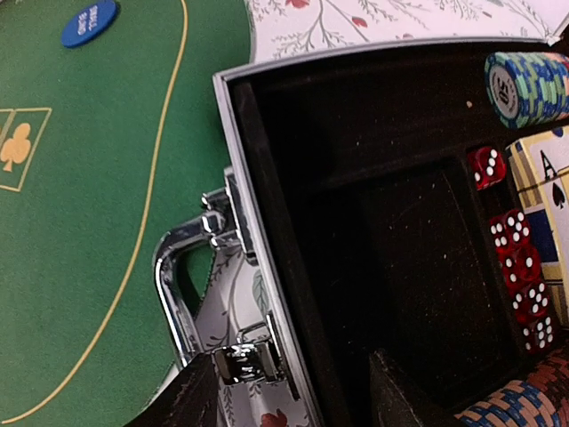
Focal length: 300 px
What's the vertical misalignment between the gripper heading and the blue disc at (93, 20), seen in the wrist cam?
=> 14.5 centimetres up
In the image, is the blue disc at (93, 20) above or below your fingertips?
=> Above
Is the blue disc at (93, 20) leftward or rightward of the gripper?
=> Left
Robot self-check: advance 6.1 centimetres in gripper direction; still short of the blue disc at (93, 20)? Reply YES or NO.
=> YES
